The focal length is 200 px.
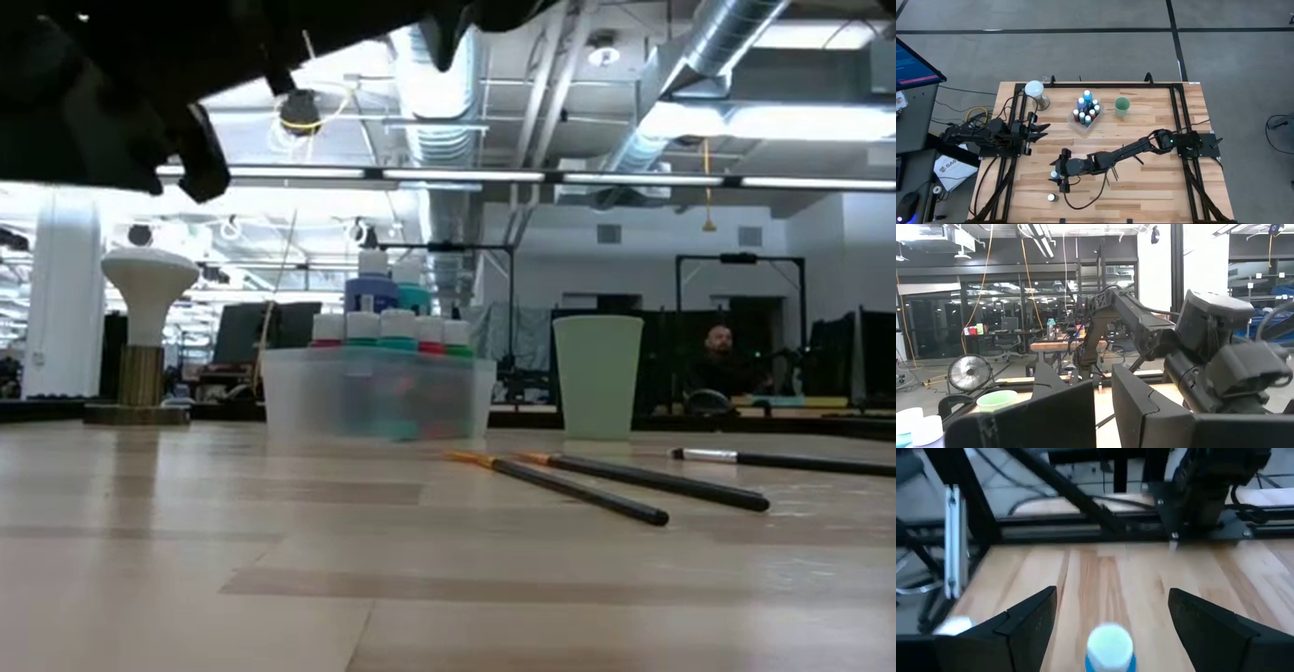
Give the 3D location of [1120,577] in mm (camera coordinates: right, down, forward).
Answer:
(36, 24, 286)

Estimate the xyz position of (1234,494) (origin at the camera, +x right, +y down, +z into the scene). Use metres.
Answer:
(0.223, -0.106, 0.321)

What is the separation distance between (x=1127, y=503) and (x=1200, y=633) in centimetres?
38.2

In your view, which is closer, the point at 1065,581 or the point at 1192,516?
the point at 1065,581

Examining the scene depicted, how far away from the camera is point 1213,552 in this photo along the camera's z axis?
31.1cm

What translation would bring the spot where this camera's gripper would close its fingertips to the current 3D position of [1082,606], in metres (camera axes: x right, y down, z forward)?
(-0.026, 0.039, 0.146)

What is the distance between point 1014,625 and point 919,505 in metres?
3.149

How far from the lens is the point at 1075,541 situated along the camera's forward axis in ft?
1.128

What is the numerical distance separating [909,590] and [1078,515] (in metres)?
1.431

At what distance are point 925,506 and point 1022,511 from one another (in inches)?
105.68

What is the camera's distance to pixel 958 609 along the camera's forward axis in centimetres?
26.3

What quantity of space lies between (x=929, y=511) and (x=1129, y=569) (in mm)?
2781

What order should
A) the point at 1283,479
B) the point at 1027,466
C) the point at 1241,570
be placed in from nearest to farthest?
the point at 1027,466 < the point at 1241,570 < the point at 1283,479

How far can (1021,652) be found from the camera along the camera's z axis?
67mm

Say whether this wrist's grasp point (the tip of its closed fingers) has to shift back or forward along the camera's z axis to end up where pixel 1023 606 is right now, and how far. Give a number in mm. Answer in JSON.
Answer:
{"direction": "back", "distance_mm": 29}

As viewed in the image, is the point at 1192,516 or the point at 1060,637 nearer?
the point at 1060,637

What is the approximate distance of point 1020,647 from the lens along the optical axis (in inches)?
2.62

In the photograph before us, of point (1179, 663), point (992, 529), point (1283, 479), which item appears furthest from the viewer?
point (1283, 479)

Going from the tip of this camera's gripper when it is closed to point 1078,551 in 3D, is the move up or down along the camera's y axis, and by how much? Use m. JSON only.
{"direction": "up", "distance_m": 0.035}

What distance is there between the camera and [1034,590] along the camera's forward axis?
28.0 cm

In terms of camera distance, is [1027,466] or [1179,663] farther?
[1027,466]

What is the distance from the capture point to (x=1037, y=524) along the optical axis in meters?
0.381

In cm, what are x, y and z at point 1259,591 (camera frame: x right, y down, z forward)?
(20.9, 3.9, 25.5)

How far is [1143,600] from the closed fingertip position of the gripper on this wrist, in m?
0.159

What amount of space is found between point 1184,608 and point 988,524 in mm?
329

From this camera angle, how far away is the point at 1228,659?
6.6 centimetres

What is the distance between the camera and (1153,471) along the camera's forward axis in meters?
0.652
